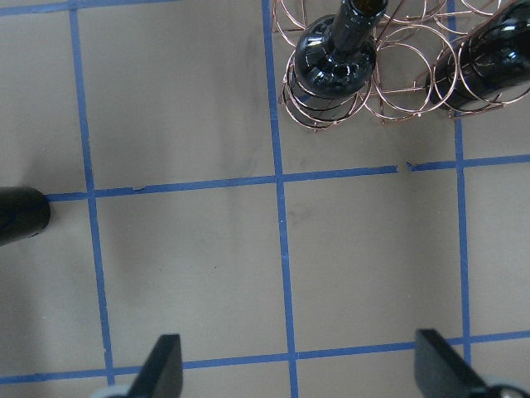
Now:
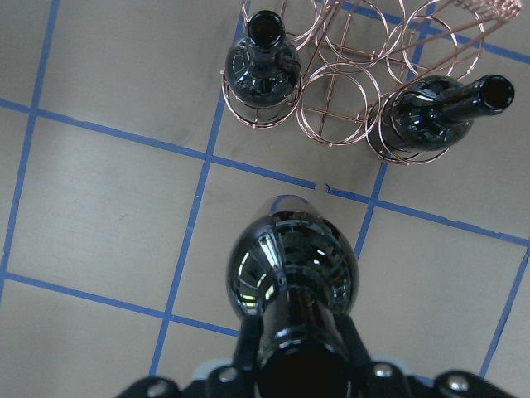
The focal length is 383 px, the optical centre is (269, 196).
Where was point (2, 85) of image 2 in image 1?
[54, 180]
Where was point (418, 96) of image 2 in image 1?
[504, 29]
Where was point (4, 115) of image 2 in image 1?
[64, 209]
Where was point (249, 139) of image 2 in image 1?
[314, 146]
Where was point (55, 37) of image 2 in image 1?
[90, 115]
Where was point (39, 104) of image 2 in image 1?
[94, 187]
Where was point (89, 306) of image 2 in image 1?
[209, 373]
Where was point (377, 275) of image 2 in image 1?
[491, 237]
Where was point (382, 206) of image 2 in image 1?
[470, 165]
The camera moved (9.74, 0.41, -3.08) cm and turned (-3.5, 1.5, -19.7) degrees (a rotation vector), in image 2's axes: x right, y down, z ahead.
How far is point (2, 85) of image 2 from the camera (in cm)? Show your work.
In image 1: (54, 180)
Lens distortion: small
Corrected for the turn = (54, 180) rotated by (3.5, -1.5, 19.7) degrees = (61, 81)
Parallax in x = 61 - 2 = 59 px
Pixels from centre = 61 - 269 = -208 px
Depth = (focal length × move right - pixels from centre × move ahead) / parallax = (383 × 9.74 - (-208) × (-3.08)) / 59 = (3730.42 - 640.64) / 59 = 3089.78 / 59 = 52.4 cm
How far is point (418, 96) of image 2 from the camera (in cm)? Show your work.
In image 1: (504, 29)
Lens distortion: small
Corrected for the turn = (504, 29) rotated by (3.5, -1.5, 19.7) degrees = (542, 93)
Parallax in x = 542 - 418 = 124 px
Pixels from centre = 542 - 269 = 273 px
Depth = (focal length × move right - pixels from centre × move ahead) / parallax = (383 × 9.74 - 273 × (-3.08)) / 124 = (3730.42 - (-840.84)) / 124 = 4571.26 / 124 = 36.9 cm
